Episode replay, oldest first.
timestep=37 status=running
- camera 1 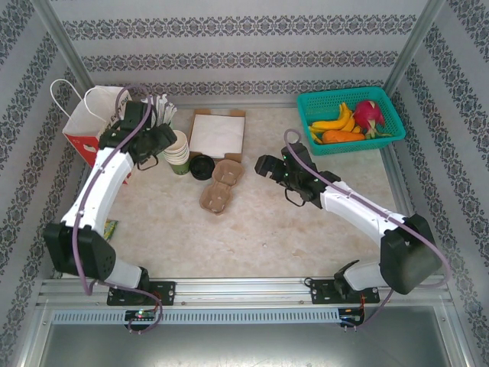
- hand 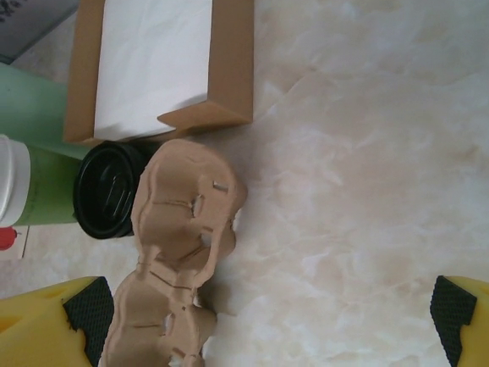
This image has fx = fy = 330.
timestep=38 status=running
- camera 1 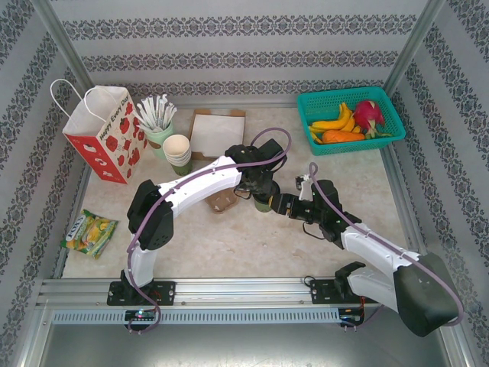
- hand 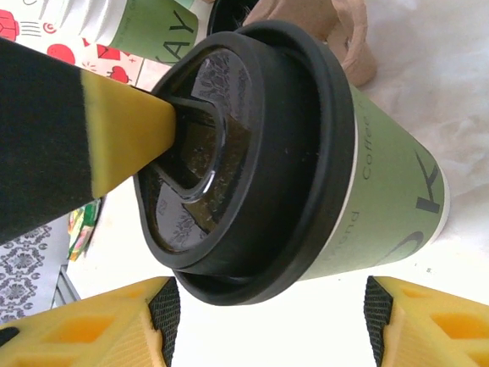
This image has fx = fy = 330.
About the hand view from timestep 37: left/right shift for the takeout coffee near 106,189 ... left by 16 cm
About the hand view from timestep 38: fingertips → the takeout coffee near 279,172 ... 4 cm
